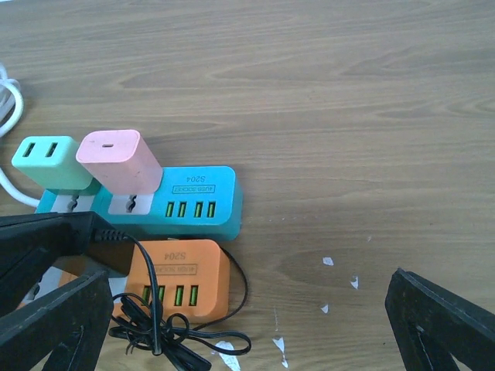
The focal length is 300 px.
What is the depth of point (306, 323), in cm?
19.6
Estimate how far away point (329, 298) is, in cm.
20.1
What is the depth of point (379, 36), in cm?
32.3
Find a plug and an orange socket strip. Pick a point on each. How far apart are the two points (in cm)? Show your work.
Plug: pixel (117, 156), depth ≈ 19.1 cm
Orange socket strip: pixel (191, 267), depth ≈ 19.4 cm
Difference across the image ≈ 8.4 cm
Depth difference = 19.4 − 19.1 = 0.3 cm
Total distance = √(difference across the image² + depth difference²) = √(8.4² + 0.3²) = 8.4 cm
